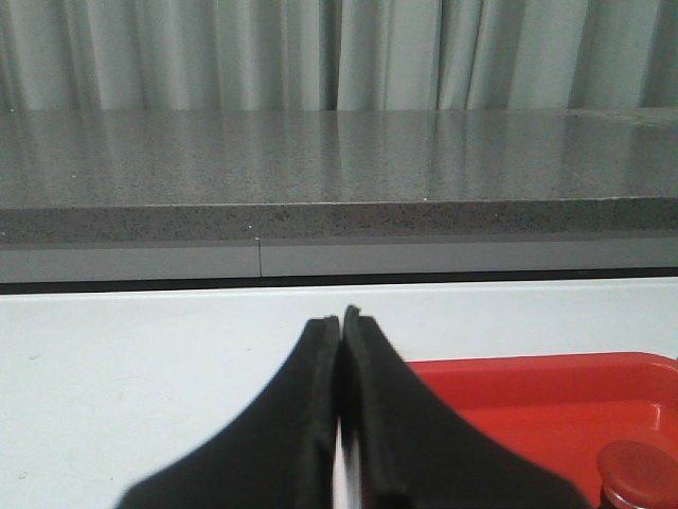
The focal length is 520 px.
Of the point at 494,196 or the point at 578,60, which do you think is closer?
the point at 494,196

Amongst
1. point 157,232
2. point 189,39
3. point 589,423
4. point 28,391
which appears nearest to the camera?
point 589,423

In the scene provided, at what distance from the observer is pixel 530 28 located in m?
1.11

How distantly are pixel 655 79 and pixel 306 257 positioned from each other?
987mm

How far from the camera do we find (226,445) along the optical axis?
6.9 centimetres

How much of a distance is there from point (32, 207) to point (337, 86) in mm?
710

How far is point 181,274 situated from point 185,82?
2.079 feet

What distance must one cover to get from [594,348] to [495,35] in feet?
2.60

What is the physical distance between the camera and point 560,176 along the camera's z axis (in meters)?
0.62

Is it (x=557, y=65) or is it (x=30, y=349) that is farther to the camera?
(x=557, y=65)

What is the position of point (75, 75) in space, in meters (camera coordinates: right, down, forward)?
(-0.553, -0.325, 1.097)

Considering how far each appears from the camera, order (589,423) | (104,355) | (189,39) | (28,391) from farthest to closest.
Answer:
1. (189,39)
2. (104,355)
3. (28,391)
4. (589,423)

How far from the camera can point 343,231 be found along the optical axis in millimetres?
548

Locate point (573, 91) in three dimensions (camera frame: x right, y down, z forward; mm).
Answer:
(510, -303, 1142)

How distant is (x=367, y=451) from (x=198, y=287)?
1.750ft

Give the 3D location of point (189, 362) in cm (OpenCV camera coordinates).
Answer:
(-12.9, 11.2, 44.6)

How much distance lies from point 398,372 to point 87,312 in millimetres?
506

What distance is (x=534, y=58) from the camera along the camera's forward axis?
1.13 meters

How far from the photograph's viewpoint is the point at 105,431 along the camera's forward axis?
1.223ft

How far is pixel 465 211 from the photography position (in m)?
0.54

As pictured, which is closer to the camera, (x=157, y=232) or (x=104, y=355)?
(x=104, y=355)

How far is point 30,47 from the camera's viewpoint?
1.03 m

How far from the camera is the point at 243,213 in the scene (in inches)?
21.08
